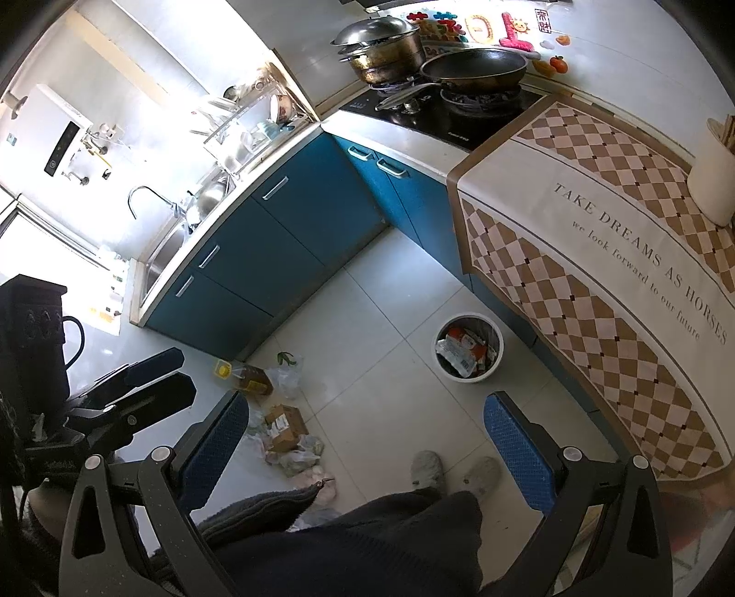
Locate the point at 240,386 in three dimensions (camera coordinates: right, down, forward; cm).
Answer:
(-68.9, 41.6, 139.8)

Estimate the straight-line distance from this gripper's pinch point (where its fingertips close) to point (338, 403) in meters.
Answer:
1.305

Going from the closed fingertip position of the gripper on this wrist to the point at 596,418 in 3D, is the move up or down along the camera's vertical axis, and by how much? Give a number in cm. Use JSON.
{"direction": "down", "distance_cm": 33.8}

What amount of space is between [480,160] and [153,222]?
5.198 ft

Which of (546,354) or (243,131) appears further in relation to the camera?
(243,131)

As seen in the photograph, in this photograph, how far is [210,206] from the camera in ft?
3.664

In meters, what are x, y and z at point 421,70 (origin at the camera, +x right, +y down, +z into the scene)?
(0.152, -0.668, 0.566)

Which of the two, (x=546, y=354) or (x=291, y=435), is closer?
(x=546, y=354)

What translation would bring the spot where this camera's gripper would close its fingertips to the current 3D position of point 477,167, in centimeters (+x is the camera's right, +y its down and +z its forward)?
(24.3, -35.3, 40.7)

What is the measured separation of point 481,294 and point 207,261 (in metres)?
1.179

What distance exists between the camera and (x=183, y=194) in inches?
46.85

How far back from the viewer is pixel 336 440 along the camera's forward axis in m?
1.278

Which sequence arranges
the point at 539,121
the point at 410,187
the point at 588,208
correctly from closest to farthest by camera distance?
1. the point at 588,208
2. the point at 539,121
3. the point at 410,187

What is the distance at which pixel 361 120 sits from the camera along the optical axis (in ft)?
2.748

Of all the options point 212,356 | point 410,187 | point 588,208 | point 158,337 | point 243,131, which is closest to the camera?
point 588,208

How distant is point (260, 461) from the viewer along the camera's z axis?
1.232 metres

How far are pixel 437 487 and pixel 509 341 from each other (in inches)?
26.59

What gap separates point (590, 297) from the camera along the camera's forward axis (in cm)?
38.1

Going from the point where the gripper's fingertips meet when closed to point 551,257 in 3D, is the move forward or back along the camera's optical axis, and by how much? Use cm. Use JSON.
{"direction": "forward", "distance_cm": 29.7}

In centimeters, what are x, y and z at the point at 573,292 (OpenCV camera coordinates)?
(38.1, -3.3, 42.1)

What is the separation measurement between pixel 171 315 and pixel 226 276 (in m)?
0.355

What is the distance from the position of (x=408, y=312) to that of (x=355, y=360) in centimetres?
35.6

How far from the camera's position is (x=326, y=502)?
1133mm

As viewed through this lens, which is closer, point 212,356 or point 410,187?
point 410,187

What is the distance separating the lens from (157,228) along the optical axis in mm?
1224

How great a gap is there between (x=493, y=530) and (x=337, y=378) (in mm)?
1062

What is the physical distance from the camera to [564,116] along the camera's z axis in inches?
19.13
